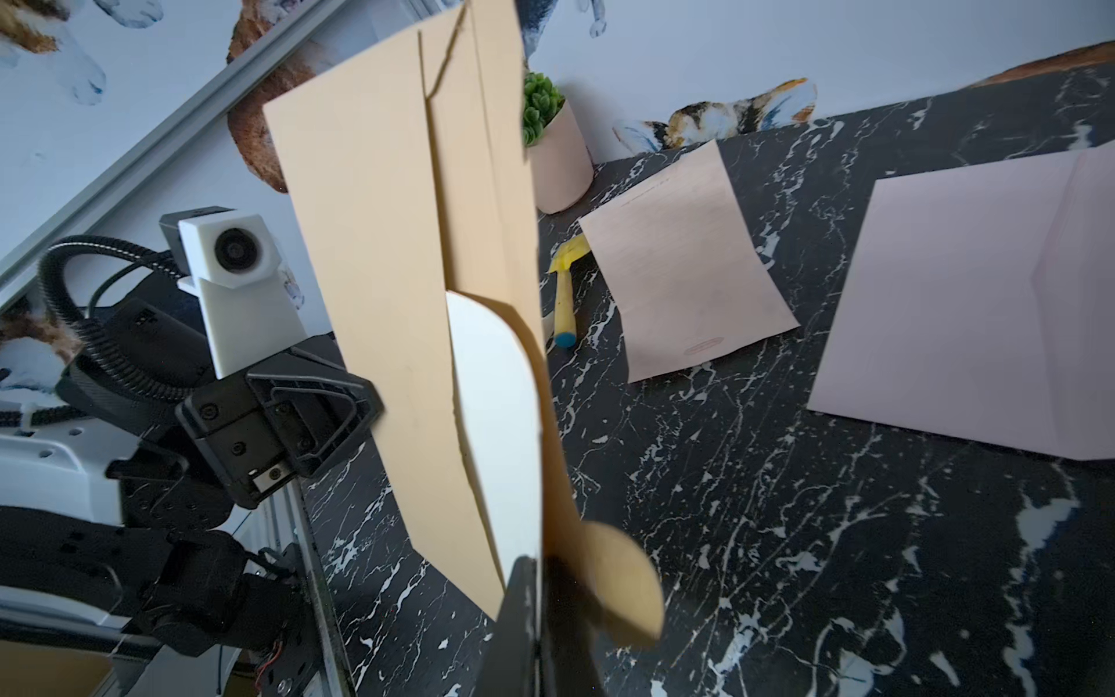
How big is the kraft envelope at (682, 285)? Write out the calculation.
Physical span ≈ 17.2 cm
Edges: (637, 184), (715, 357)
Apparent span = sqrt((715 - 637)^2 + (357 - 184)^2) = 190 px
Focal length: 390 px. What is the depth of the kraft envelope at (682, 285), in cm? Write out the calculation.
Depth = focal length * physical span / apparent span = 390 * 17.2 / 190 = 35.3 cm
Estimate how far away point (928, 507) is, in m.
0.21
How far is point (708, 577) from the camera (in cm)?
24.5
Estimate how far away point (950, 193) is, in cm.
29.6
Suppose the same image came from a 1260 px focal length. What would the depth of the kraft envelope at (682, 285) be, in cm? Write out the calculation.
Depth = focal length * physical span / apparent span = 1260 * 17.2 / 190 = 114.1 cm
